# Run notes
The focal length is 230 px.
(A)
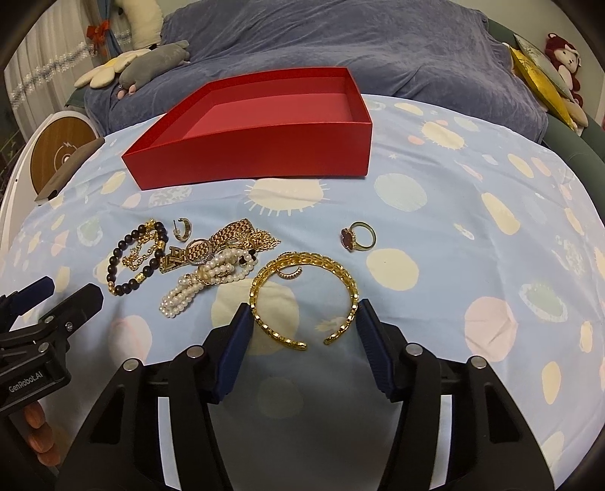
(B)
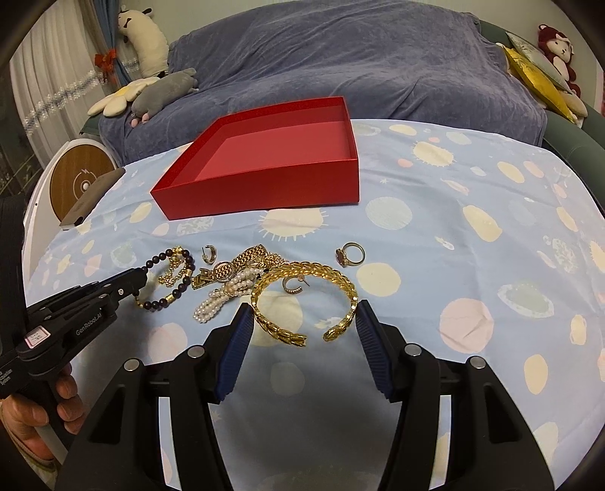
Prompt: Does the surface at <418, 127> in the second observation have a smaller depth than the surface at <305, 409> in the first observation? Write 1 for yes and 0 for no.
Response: 0

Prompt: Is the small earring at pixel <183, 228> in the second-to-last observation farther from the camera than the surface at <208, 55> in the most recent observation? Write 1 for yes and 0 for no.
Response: 0

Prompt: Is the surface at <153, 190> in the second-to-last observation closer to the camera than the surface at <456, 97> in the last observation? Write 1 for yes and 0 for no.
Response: 1

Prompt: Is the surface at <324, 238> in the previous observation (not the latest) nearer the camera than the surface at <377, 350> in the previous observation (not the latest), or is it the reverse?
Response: the surface at <377, 350> in the previous observation (not the latest)

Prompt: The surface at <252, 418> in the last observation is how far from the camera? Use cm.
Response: 11.6 centimetres

